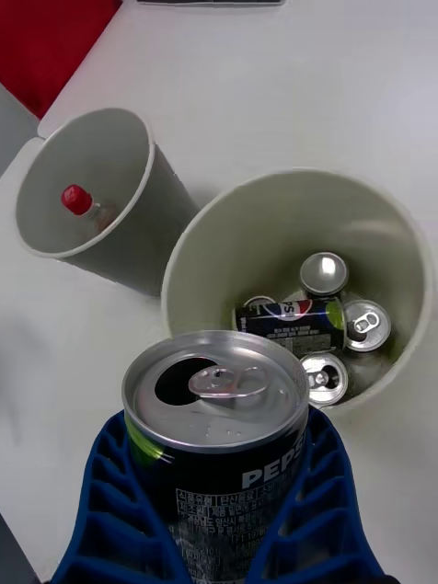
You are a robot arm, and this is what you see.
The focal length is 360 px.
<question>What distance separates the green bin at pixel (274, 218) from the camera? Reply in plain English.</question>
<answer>The green bin at pixel (274, 218) is at a depth of 0.366 meters.</answer>
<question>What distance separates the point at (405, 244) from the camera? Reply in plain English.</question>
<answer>The point at (405, 244) is at a depth of 0.291 meters.</answer>
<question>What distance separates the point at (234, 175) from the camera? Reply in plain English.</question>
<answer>The point at (234, 175) is at a depth of 0.622 meters.</answer>
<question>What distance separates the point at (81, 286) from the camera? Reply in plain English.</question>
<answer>The point at (81, 286) is at a depth of 0.679 meters.</answer>
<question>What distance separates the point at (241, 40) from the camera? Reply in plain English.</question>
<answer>The point at (241, 40) is at a depth of 0.751 meters.</answer>
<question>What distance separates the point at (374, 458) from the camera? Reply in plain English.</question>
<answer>The point at (374, 458) is at a depth of 0.413 meters.</answer>
